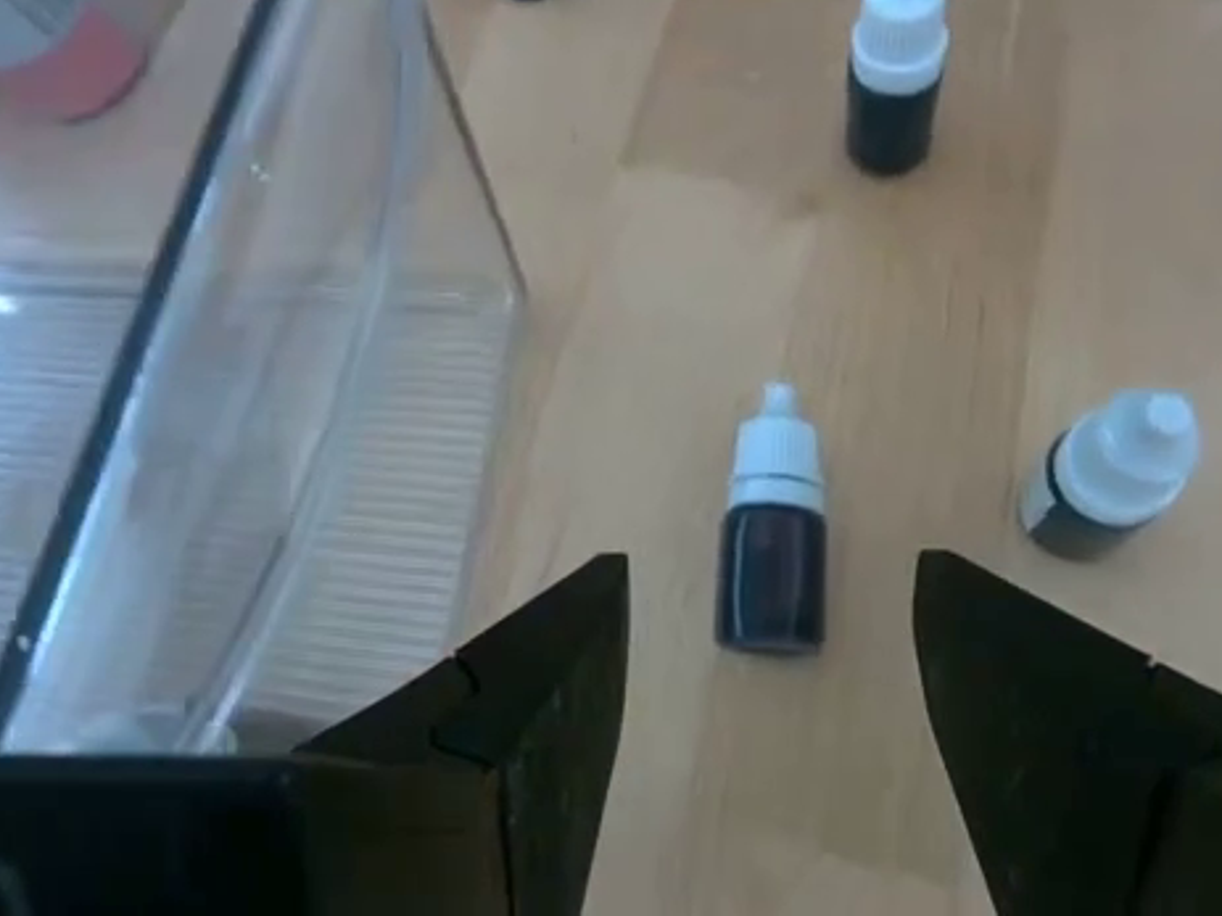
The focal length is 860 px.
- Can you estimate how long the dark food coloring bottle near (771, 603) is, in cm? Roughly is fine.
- Roughly 5 centimetres.
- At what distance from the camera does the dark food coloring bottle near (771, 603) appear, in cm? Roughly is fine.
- Roughly 14 centimetres.
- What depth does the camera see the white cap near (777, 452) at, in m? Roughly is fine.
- Roughly 0.15 metres.
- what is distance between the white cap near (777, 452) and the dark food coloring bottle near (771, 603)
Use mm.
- Roughly 27 millimetres.
